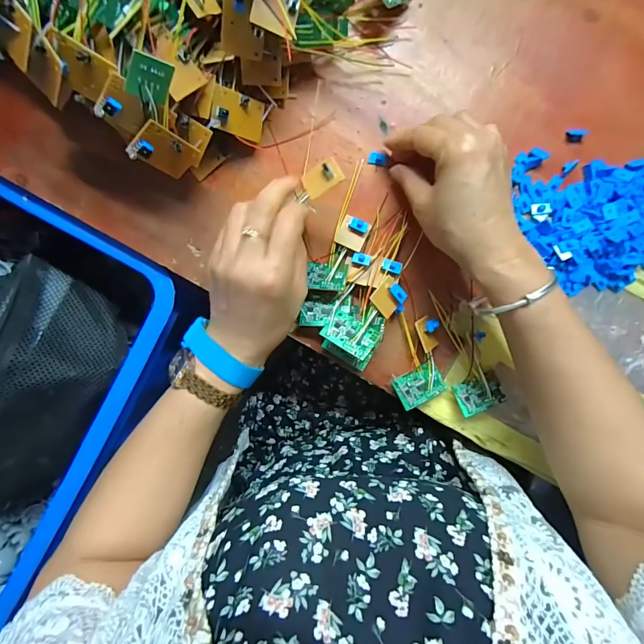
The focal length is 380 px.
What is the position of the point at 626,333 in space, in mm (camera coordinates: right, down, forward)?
(281, 10, 359)

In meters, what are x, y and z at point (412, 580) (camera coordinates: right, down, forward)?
(0.049, 0.140, 0.210)

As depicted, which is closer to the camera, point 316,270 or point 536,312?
point 536,312

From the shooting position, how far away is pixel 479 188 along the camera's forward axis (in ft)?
0.835

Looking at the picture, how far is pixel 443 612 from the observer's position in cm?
19.5

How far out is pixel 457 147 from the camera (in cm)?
25.2

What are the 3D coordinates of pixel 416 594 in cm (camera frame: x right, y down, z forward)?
(5.0, 14.3, 20.4)

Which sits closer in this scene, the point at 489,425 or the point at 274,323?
the point at 274,323

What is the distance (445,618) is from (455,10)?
1.451 feet

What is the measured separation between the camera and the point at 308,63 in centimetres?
32.4

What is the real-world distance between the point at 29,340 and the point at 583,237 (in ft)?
1.756

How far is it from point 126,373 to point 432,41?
1.352 feet

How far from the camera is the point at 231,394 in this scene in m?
0.301

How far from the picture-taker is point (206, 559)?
0.226 metres

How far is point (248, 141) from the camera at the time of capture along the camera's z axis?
31.4 cm

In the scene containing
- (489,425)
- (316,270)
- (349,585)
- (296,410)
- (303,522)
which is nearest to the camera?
(349,585)

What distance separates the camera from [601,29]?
33.2 cm

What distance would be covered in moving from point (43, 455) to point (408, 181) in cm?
45.4

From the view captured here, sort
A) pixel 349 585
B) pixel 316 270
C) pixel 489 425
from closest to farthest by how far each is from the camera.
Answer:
pixel 349 585
pixel 316 270
pixel 489 425

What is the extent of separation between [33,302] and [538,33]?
21.59 inches

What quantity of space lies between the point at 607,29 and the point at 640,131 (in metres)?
0.093

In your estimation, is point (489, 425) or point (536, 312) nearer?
point (536, 312)

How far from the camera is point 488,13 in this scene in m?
0.329
